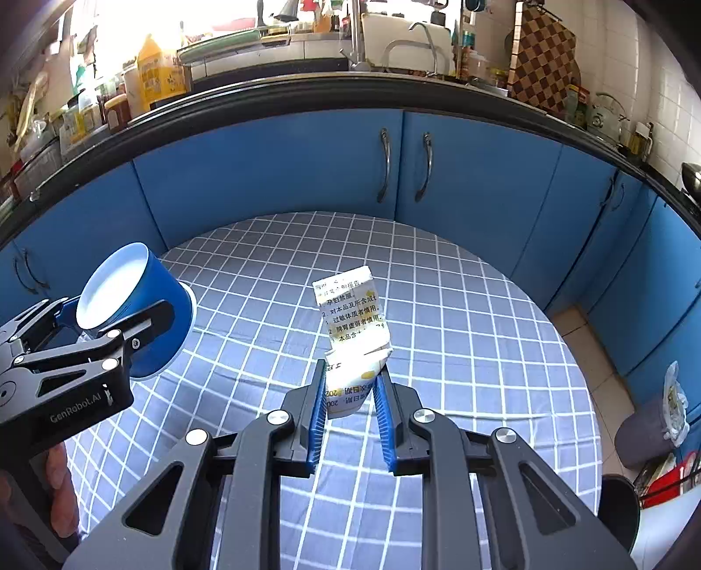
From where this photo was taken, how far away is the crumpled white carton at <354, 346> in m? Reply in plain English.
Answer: 0.122 m.
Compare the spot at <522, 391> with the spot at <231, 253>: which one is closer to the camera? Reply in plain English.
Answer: I'd say the spot at <522, 391>.
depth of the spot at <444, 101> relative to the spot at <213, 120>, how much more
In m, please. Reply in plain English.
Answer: I'd say 0.048 m.
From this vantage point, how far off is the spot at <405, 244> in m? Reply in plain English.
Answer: Maybe 0.313 m.
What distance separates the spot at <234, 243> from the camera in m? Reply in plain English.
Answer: Close to 0.319 m.
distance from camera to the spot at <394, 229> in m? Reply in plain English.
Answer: Around 0.333 m.
